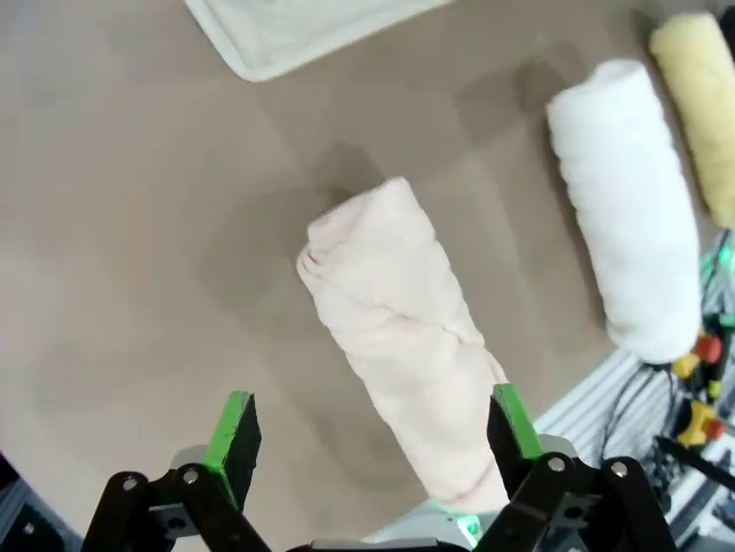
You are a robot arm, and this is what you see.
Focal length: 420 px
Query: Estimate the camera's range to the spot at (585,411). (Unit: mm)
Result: Its depth is about 518 mm.
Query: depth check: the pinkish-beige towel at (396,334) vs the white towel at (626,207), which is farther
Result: The white towel, by depth.
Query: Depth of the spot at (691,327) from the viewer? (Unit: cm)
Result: About 24.3 cm.
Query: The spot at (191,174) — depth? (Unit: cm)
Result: It's 21.7 cm away.
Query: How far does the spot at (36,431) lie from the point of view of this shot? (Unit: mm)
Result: About 211 mm from the camera.
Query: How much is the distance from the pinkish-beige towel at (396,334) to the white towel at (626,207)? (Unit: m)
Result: approx 0.174 m
